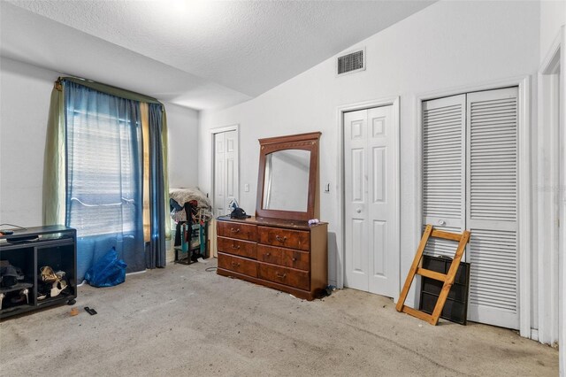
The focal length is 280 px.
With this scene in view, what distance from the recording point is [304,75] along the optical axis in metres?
3.52

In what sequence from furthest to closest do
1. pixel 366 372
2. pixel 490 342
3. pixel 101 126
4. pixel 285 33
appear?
1. pixel 101 126
2. pixel 285 33
3. pixel 490 342
4. pixel 366 372

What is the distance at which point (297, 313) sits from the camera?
2.62m

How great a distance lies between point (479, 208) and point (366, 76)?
1.71 metres

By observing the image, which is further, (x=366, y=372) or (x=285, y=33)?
(x=285, y=33)

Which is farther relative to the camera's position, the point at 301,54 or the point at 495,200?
the point at 301,54

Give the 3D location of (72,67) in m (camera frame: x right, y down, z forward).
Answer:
(-2.32, -1.33, 3.12)

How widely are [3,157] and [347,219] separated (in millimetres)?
3700

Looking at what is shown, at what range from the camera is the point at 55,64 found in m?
3.04

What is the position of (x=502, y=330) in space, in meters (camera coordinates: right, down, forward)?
(1.80, 1.16, 2.32)

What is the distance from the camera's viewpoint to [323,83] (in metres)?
3.36

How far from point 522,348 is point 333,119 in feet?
8.48

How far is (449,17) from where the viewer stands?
2541mm

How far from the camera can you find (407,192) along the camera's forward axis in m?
2.79

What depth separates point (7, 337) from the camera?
7.26ft

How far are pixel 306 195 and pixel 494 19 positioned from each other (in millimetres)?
2361

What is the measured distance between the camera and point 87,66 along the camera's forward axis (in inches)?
122

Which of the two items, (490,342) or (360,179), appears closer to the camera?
(490,342)

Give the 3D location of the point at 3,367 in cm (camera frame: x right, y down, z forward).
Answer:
(-182, 116, 183)

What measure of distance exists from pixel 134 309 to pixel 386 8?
3687mm

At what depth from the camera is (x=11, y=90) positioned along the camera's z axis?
2963mm

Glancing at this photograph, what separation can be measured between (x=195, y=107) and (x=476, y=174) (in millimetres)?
4066

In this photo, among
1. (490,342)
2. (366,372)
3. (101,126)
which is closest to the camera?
(366,372)
